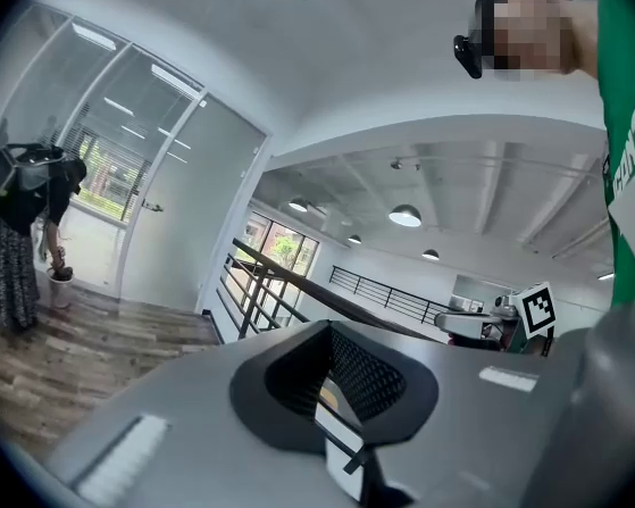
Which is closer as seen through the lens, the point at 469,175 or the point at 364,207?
the point at 469,175

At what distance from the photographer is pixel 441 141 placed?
816mm

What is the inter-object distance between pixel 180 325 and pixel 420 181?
4587mm

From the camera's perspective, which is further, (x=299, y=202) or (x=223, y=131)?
(x=299, y=202)

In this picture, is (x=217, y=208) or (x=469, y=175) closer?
(x=217, y=208)

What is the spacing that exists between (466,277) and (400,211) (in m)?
4.705

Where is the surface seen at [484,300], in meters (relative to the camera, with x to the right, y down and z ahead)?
(5.424, 1.688, 4.162)

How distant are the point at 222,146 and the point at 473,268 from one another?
6950mm

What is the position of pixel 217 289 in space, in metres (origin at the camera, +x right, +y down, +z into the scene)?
(-1.349, 0.492, 2.162)

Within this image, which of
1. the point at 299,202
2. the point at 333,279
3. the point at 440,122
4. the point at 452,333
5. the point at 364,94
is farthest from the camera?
the point at 333,279

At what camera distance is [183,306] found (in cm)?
169.0

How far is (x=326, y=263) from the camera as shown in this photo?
301.66 inches

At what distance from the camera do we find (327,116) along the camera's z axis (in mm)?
1482

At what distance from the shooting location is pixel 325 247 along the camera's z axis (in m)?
7.405

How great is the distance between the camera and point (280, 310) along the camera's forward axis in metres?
6.661

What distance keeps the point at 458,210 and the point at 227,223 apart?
518.7 cm

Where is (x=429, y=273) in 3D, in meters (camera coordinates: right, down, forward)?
(4.026, 0.767, 5.467)

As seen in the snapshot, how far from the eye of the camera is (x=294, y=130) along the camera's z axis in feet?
6.329

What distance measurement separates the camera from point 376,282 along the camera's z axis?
6463mm

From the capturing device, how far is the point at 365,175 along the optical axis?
12.513 ft

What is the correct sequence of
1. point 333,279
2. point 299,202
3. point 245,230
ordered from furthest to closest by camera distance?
point 333,279, point 245,230, point 299,202

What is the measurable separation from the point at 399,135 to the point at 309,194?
471.3cm

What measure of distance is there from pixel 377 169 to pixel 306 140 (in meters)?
2.469
